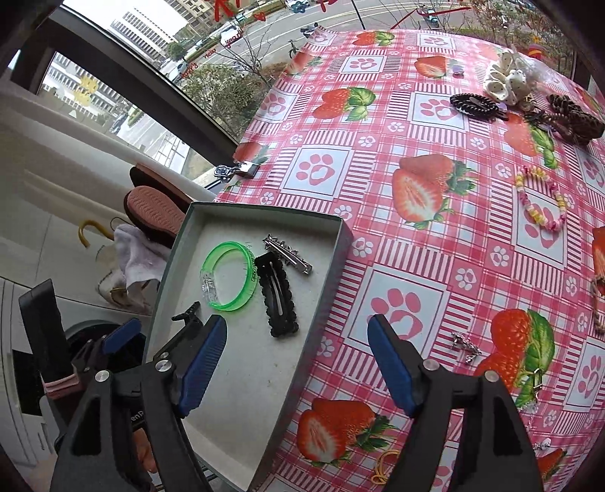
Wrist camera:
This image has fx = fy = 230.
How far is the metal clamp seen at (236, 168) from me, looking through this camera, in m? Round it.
Estimated at 0.31 m.

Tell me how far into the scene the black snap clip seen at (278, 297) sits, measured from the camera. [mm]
Around 216 mm.

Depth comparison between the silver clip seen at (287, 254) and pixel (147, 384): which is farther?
The silver clip seen at (287, 254) is the more distant one.

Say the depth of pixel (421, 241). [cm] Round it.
Maybe 18 cm.

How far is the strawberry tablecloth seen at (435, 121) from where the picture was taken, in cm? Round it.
Around 20 cm.

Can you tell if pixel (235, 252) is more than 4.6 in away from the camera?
Yes

